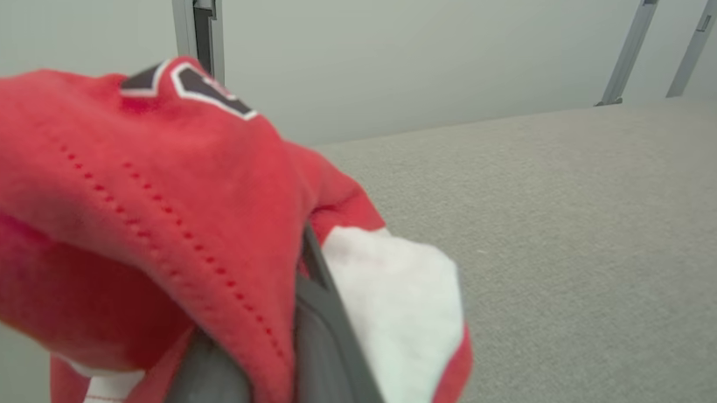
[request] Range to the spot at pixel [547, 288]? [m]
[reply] 0.339 m
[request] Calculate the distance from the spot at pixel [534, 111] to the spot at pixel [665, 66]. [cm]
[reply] 35.3 cm
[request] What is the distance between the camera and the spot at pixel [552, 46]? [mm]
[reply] 1068 mm
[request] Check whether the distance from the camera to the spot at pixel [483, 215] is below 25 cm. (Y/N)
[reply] N
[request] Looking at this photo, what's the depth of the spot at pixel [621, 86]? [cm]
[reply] 129.9 cm
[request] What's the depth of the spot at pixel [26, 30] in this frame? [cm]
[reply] 49.3 cm
